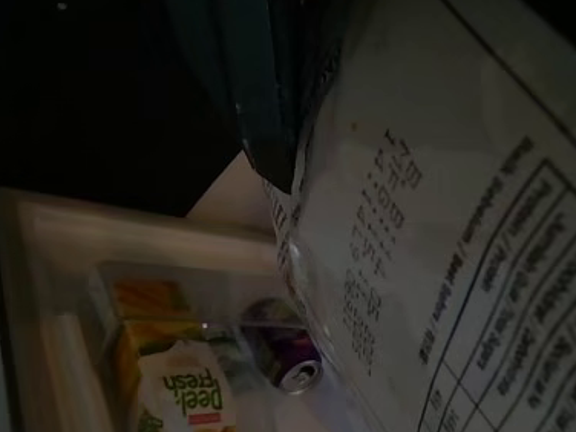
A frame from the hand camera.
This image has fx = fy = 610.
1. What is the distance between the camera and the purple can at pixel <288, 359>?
25.5 in
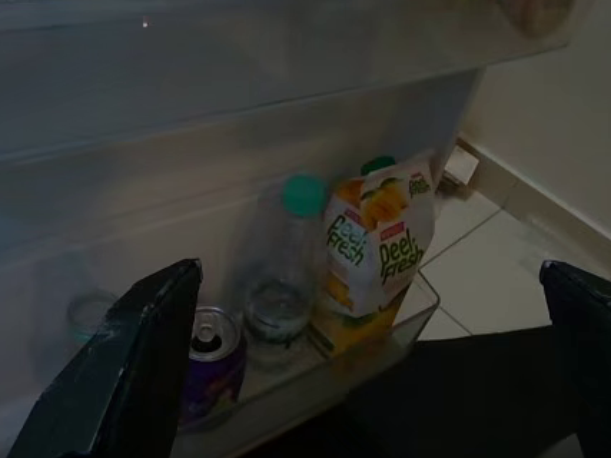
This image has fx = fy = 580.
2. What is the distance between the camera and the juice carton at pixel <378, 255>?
18.6 in
